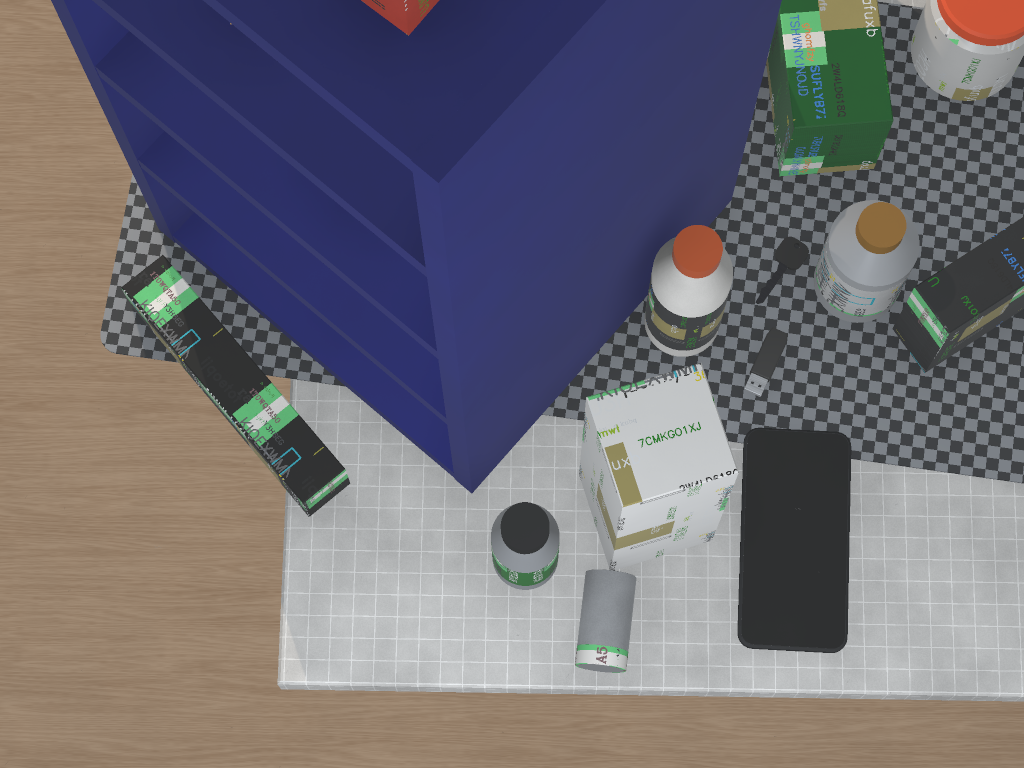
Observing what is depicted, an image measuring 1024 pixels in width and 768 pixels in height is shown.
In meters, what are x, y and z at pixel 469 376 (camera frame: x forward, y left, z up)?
(1.277, 0.023, 0.004)

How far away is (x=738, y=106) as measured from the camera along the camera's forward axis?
54.43 inches

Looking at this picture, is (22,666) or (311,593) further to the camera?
(22,666)

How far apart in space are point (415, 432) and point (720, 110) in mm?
323

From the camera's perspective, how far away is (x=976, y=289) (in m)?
1.473

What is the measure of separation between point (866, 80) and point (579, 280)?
0.947 ft

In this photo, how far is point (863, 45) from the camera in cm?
152.2

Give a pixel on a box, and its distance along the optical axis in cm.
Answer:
[236, 385], 151.4 cm

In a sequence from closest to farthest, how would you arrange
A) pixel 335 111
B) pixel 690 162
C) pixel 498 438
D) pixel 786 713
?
pixel 335 111
pixel 690 162
pixel 498 438
pixel 786 713

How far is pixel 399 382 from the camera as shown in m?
1.403

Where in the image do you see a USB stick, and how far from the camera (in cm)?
[766,361], 155.1 cm

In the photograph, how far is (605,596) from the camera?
1.491 metres

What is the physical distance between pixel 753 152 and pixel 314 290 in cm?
35.6

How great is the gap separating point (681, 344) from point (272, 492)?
3.367 ft

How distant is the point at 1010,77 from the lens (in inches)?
62.81

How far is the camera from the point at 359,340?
1.400 meters

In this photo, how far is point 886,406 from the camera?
5.096 feet

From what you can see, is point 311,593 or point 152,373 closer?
point 311,593

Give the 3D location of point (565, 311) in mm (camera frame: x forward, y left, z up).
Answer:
(1376, -31, 42)
